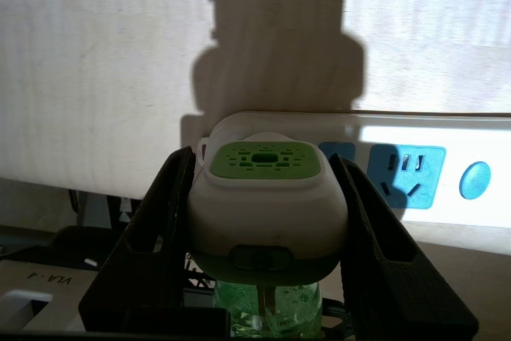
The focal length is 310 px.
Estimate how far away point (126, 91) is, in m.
0.203
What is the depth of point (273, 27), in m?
0.169
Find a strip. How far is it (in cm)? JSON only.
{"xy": [476, 138], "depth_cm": 17.1}
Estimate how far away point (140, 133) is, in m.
0.215
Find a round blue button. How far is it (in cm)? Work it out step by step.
Position in the image: (474, 180)
Edges: (464, 197), (486, 163)
Apparent span = √((486 - 464)² + (197 - 163)²) = 40 px
Real span ≈ 2.3 cm
Distance = focal length × real span / apparent span = 310 × 2.3 / 40 = 17.8 cm
